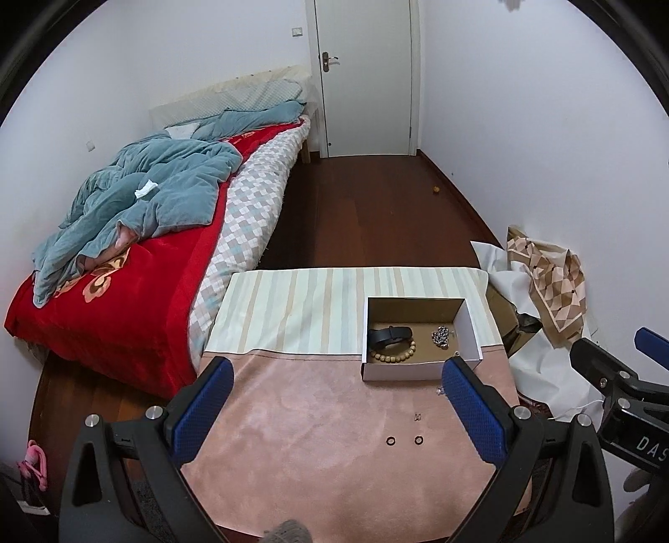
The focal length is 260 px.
[INFO] the spot at (x=188, y=96) depth from viewpoint: 1.55 meters
[INFO] the spot at (x=389, y=298) depth value: 0.42 meters
[INFO] the spot at (x=254, y=356) z distance from camera: 0.42 meters
[INFO] estimated 3D distance, the spot at (x=302, y=228) to the spot at (x=254, y=356): 1.13 meters
[INFO] distance from camera to the spot at (x=302, y=228): 1.46 meters
[INFO] the spot at (x=535, y=206) distance from lens: 0.82 meters
[INFO] d(the spot at (x=535, y=206), the spot at (x=125, y=301)): 1.45 meters
[INFO] the spot at (x=148, y=304) z distance from camera: 0.45 meters
